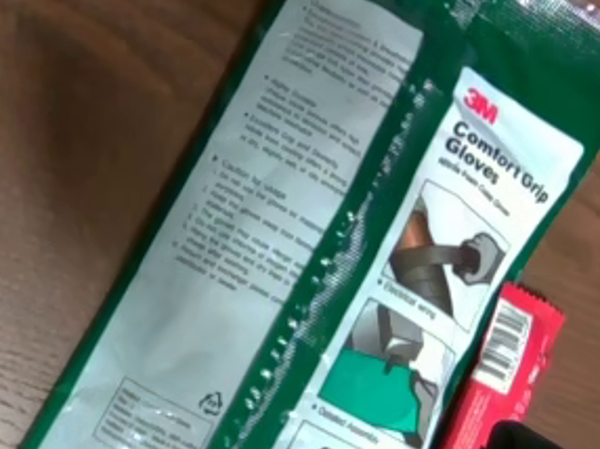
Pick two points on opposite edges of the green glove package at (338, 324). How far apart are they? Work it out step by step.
Real span ~ 12.5 cm
Endpoints: (151, 220), (453, 389)
Span in the image = sqrt((453 - 151)**2 + (389 - 220)**2) = 346 px
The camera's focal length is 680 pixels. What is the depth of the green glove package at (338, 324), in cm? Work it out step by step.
Distance from the camera = focal length * real span / span in the image = 680 * 12.5 / 346 = 24.6 cm
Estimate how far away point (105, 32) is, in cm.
23.8
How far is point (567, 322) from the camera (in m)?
0.272
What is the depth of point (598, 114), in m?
0.261
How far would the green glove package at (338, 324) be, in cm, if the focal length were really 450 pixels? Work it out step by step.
Distance from the camera = focal length * real span / span in the image = 450 * 12.5 / 346 = 16.3 cm
